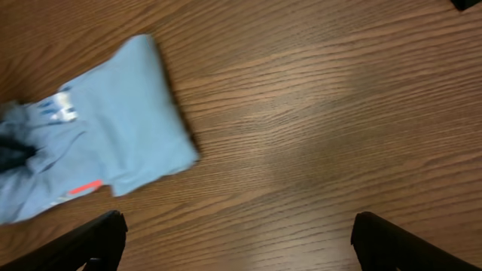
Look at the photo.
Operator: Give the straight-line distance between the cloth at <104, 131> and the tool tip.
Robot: About 12.0 in
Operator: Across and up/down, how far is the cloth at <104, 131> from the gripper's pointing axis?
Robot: Left by 7.3 in and down by 2.5 in
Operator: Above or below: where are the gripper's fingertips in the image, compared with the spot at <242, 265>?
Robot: Above
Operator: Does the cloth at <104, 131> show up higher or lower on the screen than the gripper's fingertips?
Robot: Higher
